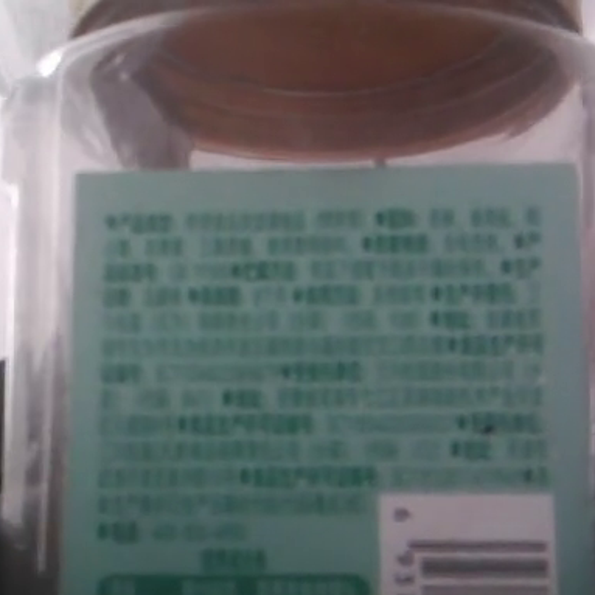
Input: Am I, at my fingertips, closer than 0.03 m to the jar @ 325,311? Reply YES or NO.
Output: NO
